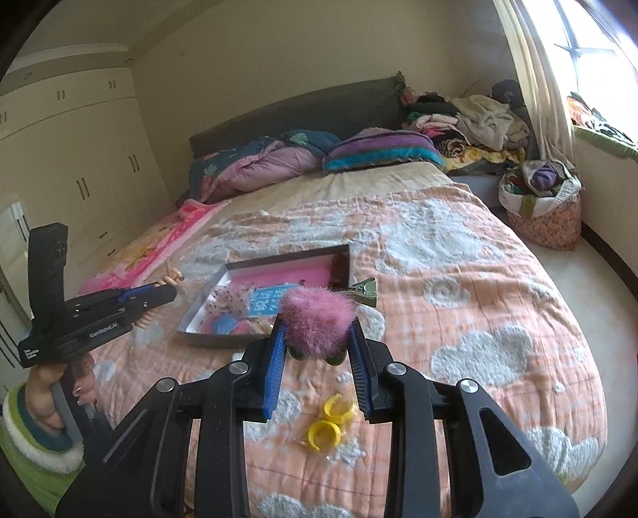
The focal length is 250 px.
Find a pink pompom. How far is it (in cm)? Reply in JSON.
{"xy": [318, 317], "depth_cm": 11.3}
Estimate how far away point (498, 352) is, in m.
0.231
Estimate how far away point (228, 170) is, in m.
1.339
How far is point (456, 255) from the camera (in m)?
0.410
